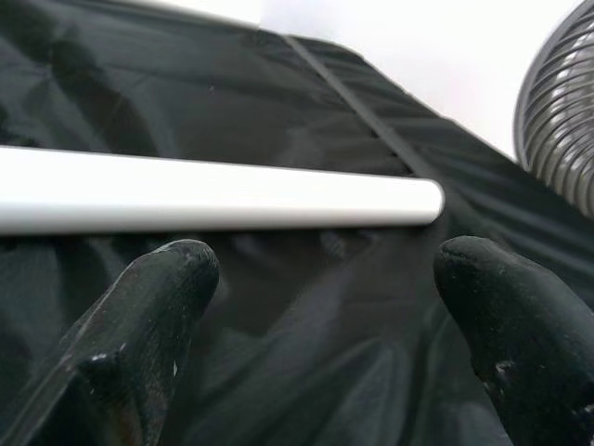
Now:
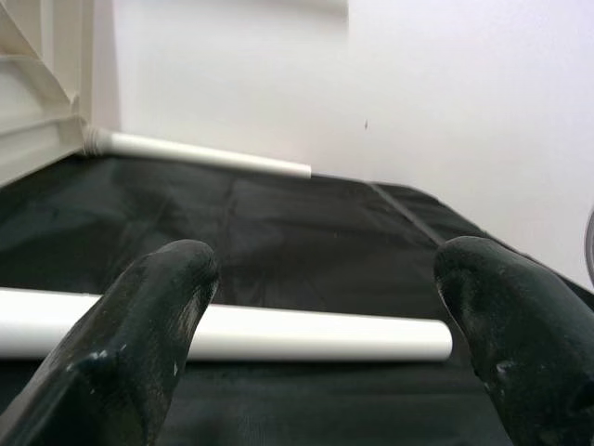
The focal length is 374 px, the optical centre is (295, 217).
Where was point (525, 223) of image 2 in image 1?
[456, 95]
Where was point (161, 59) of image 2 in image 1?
out of view
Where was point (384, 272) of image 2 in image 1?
[272, 134]
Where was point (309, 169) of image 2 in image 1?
[206, 10]
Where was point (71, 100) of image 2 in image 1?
out of view
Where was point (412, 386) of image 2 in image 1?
[275, 279]
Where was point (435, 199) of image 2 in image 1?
[361, 57]
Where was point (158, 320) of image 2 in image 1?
on the gripper
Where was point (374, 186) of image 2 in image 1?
[289, 38]
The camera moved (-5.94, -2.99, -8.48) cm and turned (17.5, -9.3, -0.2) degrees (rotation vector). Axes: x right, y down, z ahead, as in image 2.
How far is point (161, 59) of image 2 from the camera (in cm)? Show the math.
Same point in image 1: out of view, so can't triangulate
Depth ≈ 62.1 cm
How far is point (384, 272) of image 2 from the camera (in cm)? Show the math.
Same point in image 1: (272, 134)
Lens distortion: small
With the camera's turn undone = (272, 134) rotated by (-17.5, 9.3, 0.2) degrees = (333, 250)
Shift in x = 333 - 384 = -51 px
Pixels from centre = 333 - 295 = 38 px
Depth = (focal length * move right - pixels from centre * move ahead) / shift = (374 * (-5.94) - 38 * (-8.48)) / (-51) = (-2221.56 - (-322.24)) / (-51) = -1899.32 / (-51) = 37.2 cm
